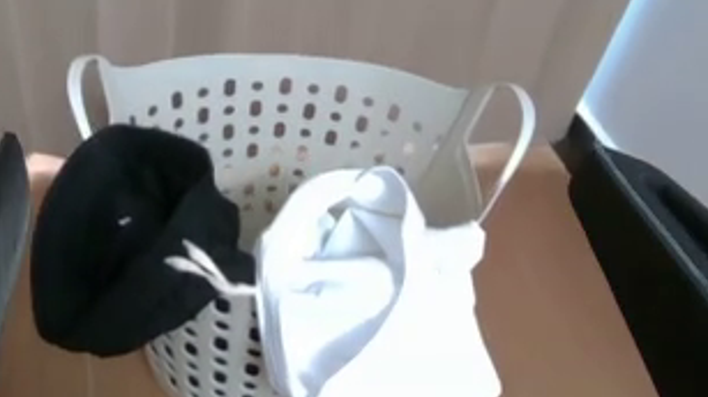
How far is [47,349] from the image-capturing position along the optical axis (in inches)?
36.31

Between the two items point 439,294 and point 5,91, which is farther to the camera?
point 5,91

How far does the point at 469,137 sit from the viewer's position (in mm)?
890

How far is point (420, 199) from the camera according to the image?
935 mm

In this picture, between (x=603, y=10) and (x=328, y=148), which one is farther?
(x=603, y=10)

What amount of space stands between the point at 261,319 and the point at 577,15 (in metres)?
0.814

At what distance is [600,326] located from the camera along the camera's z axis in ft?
3.762

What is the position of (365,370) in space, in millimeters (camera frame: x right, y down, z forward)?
(7, 136, 606)

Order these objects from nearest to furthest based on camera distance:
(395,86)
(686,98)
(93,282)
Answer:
(93,282) → (395,86) → (686,98)

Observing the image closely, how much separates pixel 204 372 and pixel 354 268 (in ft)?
0.779

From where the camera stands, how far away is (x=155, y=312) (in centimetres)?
58.6

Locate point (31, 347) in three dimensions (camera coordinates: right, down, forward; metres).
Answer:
(-0.415, 0.192, 0.920)

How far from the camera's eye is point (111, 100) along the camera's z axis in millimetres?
771

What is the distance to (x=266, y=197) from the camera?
1.039 meters

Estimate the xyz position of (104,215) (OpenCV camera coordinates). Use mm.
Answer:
(-215, 15, 627)

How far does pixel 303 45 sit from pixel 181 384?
525mm

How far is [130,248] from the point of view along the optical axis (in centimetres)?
61.5

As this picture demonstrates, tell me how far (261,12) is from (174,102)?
22.8cm

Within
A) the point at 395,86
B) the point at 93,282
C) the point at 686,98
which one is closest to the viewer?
the point at 93,282

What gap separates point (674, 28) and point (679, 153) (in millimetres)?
178

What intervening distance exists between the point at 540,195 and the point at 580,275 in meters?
0.188

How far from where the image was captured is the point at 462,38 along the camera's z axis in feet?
3.854
